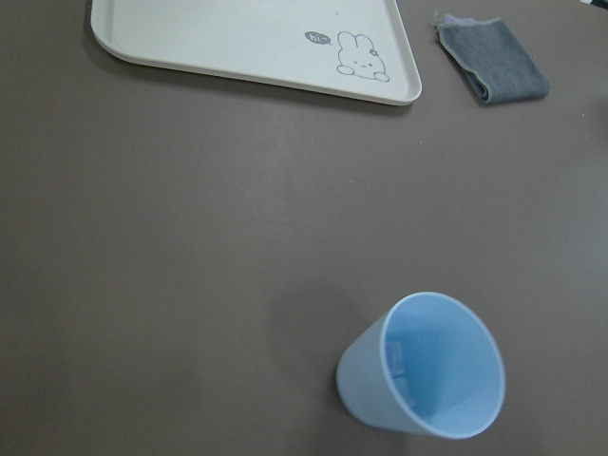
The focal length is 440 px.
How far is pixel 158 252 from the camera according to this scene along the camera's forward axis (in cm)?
28.0

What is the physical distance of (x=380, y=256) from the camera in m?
0.313

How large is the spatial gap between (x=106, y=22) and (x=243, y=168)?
156mm

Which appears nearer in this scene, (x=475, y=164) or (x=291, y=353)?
(x=291, y=353)

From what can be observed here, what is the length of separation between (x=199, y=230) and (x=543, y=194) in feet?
0.922

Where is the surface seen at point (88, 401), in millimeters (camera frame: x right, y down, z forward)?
(-118, 94, 242)

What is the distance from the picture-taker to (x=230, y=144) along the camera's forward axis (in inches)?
12.56

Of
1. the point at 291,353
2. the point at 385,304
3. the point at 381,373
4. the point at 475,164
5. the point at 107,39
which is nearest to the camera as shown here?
the point at 381,373

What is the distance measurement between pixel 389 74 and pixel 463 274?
0.585ft

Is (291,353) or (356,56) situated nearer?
(291,353)

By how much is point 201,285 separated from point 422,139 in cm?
21.1

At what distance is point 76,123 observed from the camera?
0.980ft

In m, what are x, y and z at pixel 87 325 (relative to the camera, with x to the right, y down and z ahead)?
(-0.125, 0.055, 0.256)

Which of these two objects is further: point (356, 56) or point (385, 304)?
point (356, 56)

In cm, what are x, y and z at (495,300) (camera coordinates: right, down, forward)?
(13.9, 5.1, 32.1)

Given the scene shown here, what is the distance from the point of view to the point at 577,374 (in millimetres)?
313

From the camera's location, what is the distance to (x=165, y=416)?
9.74 inches

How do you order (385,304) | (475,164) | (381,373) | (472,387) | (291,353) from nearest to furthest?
(381,373) < (472,387) < (291,353) < (385,304) < (475,164)

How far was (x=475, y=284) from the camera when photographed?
32.2 cm

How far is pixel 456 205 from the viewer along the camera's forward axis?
1.127 feet

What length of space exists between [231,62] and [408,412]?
0.277 meters

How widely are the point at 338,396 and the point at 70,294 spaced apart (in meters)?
0.172

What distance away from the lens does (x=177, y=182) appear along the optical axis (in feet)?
0.983
